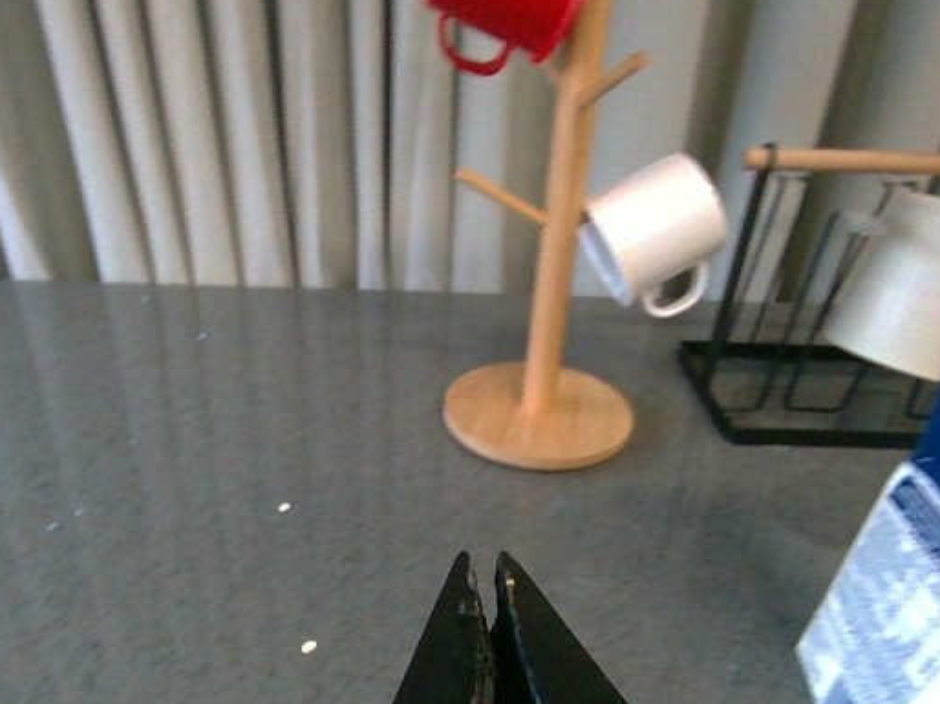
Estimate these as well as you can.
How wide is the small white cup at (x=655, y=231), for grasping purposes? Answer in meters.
approx. 0.087 meters

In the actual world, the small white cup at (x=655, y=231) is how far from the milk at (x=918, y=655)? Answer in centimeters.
approx. 25.1 centimeters

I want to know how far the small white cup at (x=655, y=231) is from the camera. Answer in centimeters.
approx. 41.4 centimeters

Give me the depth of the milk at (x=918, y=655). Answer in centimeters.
approx. 25.0 centimeters

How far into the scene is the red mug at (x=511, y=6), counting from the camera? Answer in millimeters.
approx. 348 millimeters

